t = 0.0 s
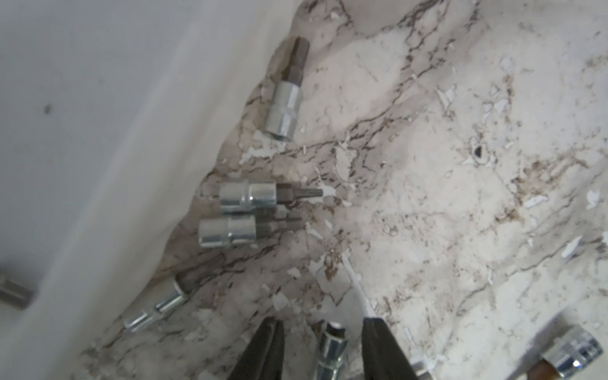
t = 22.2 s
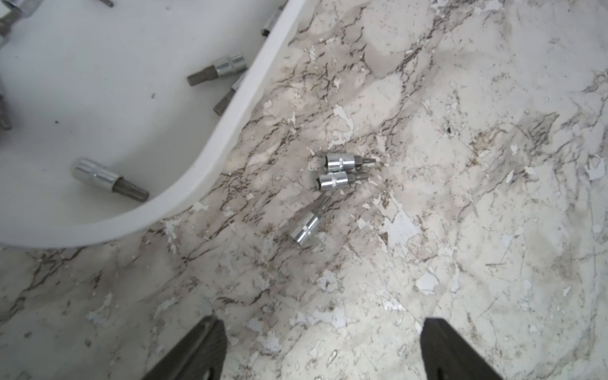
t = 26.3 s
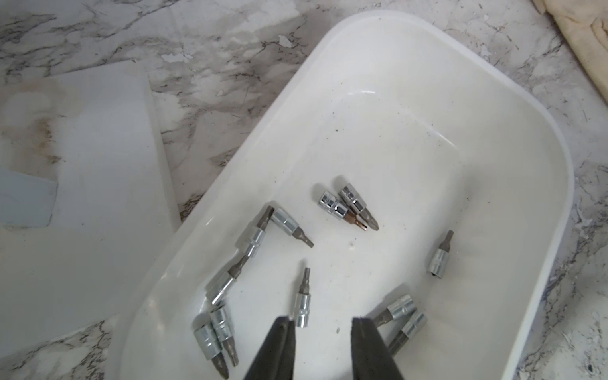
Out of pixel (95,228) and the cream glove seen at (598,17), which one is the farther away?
cream glove seen at (598,17)
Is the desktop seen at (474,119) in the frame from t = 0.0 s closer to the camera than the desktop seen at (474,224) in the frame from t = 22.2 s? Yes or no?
Yes
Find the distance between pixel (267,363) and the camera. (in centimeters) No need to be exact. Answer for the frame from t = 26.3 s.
7
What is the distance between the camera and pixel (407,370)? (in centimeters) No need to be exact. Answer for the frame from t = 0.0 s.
7
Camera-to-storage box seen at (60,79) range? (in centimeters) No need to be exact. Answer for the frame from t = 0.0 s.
9
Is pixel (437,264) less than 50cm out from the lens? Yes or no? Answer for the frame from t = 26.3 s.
Yes
